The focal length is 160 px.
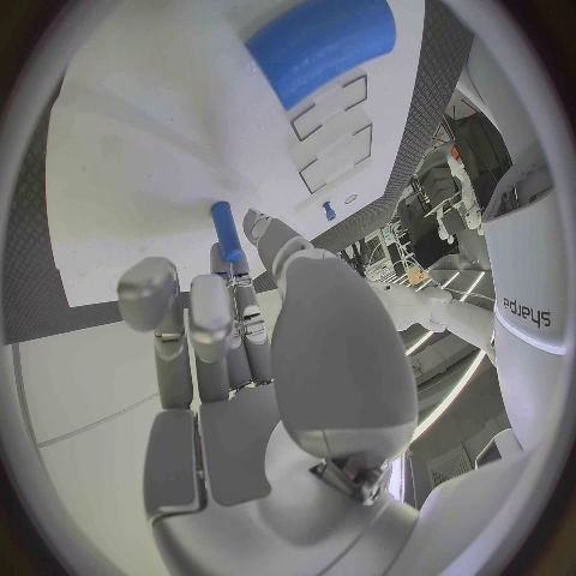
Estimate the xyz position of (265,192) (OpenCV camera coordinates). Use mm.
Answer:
(-17, -75, 147)

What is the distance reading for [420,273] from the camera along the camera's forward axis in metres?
3.14

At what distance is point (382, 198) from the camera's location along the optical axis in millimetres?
305

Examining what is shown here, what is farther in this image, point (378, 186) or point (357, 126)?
point (378, 186)

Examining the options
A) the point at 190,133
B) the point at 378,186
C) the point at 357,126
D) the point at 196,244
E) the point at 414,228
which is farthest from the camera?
the point at 414,228

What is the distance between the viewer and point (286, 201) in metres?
0.17

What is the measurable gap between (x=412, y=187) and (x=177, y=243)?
2.92 metres

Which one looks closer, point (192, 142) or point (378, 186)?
point (192, 142)

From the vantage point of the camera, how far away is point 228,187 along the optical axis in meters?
0.12

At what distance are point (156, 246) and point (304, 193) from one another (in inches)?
6.49

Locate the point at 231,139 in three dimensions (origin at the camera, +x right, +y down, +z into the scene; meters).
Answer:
(-0.033, -0.076, 0.084)

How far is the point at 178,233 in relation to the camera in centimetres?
12.9

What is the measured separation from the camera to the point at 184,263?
0.18 m

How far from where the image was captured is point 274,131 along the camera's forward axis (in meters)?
0.09

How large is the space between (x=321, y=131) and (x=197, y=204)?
0.349 ft

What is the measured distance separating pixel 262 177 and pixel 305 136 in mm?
48

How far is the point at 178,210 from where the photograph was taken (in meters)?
0.11

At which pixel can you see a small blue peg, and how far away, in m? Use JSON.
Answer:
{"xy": [226, 232], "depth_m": 0.114}
